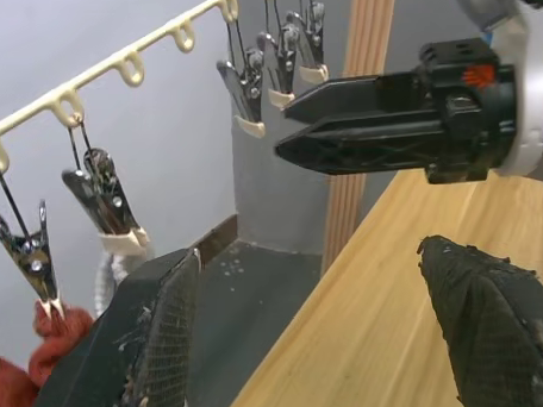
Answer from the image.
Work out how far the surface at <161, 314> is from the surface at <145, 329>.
0.5 centimetres
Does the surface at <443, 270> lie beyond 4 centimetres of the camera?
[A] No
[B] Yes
[B] Yes
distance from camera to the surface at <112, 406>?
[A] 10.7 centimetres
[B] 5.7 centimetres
[B] 5.7 centimetres
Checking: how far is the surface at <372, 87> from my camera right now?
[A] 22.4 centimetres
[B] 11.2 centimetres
[A] 22.4 centimetres
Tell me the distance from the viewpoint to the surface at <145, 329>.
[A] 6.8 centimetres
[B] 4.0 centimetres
[A] 6.8 centimetres
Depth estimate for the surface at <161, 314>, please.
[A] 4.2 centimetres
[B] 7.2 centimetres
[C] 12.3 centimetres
[B] 7.2 centimetres
